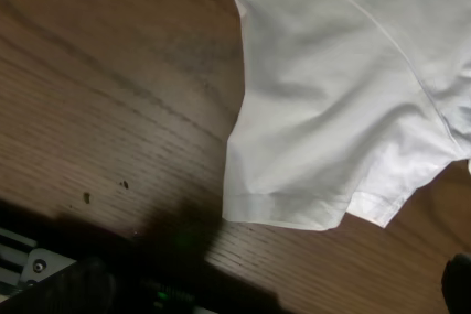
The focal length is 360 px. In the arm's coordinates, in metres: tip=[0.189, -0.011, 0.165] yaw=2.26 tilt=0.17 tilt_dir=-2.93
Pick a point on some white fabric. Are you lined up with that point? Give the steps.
White fabric: pixel (437, 56)
Where the gripper would land: (257, 121)
Offset right in the image: about 0.130 m
Offset up in the image: about 0.048 m
Image right, in the arm's axes = (cos(yaw), sin(yaw)) = (cos(2.26), sin(2.26)) = (-0.636, 0.772)
Image up, in the arm's axes = (-sin(yaw), cos(yaw)) = (-0.772, -0.636)
Move = offset right * image right + offset up * image up = 0.130 * (-0.636, 0.772) + 0.048 * (-0.772, -0.636) = (-0.120, 0.070) m
Target = tip + move = (0.189, -0.011) + (-0.120, 0.070) = (0.069, 0.059) m
Distance to move = sqrt((-0.120)^2 + 0.070^2) = 0.139 m
Lined up (within 0.02 m)? 0.139 >= 0.02, so no
